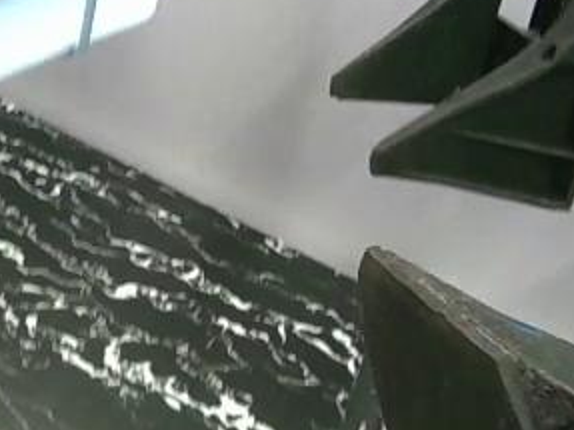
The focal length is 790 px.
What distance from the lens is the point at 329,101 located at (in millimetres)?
814

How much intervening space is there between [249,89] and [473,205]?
0.847 feet

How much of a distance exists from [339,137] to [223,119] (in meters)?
0.129

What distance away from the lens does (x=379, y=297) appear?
0.469 feet

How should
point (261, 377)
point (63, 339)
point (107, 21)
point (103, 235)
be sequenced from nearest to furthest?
point (107, 21) < point (63, 339) < point (261, 377) < point (103, 235)

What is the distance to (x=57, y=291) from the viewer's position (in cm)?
72.3

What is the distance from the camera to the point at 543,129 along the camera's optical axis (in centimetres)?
33.5

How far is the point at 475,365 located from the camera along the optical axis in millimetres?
104

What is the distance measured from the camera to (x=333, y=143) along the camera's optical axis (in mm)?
838

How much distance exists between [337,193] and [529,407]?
2.564ft

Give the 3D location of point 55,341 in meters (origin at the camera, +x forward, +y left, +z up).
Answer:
(0.681, 0.206, -0.112)

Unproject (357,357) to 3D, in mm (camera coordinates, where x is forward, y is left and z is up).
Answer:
(808, -66, -140)

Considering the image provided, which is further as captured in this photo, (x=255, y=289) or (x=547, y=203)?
(x=255, y=289)

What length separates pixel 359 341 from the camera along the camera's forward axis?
0.827 metres

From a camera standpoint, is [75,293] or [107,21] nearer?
[107,21]

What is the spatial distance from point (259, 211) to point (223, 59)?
0.183m

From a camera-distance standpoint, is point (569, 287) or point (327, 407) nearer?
point (327, 407)

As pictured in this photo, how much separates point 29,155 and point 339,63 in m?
0.354

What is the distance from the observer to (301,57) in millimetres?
796

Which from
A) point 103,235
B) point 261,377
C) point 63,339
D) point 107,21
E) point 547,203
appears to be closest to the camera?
point 107,21

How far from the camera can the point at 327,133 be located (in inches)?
32.81

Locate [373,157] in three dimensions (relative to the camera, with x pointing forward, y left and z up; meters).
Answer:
(0.340, -0.035, 0.025)

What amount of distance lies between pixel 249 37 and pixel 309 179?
0.557ft
